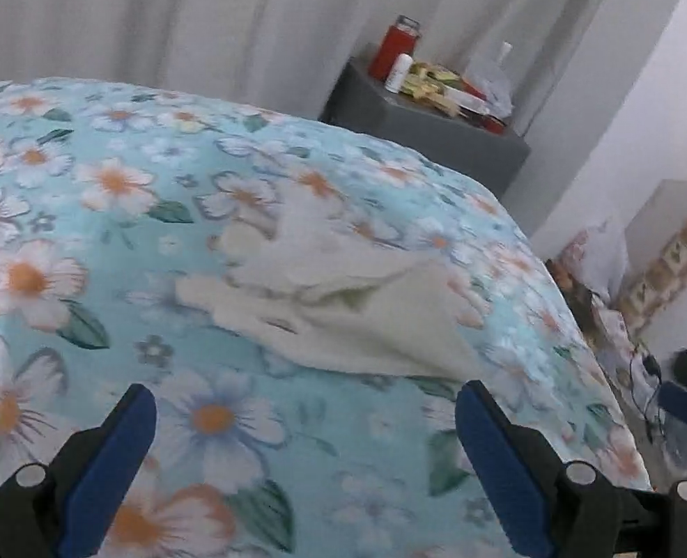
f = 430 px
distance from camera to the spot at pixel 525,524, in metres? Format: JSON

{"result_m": 0.07}

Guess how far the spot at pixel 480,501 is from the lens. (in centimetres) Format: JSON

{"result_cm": 20}

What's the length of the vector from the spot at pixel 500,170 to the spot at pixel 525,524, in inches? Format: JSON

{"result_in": 50}

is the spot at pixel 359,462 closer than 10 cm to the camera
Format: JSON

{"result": false}

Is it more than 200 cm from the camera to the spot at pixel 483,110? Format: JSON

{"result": false}

